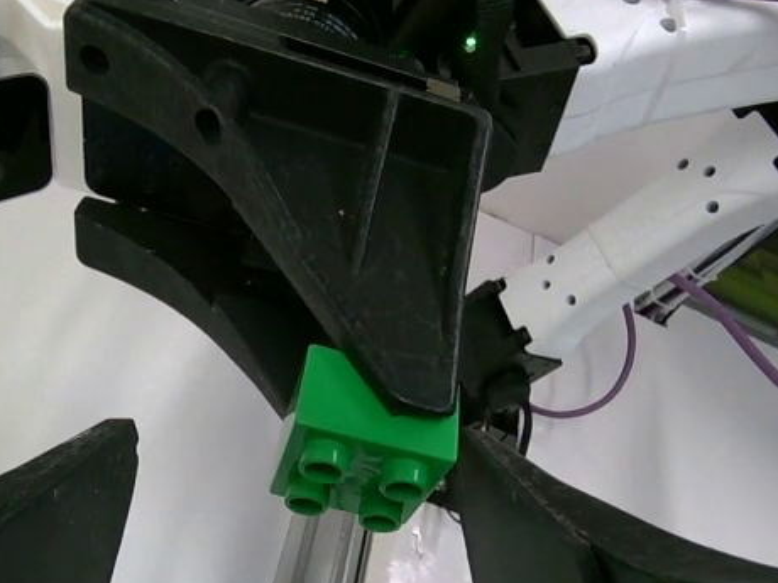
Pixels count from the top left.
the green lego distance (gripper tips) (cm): 2.6
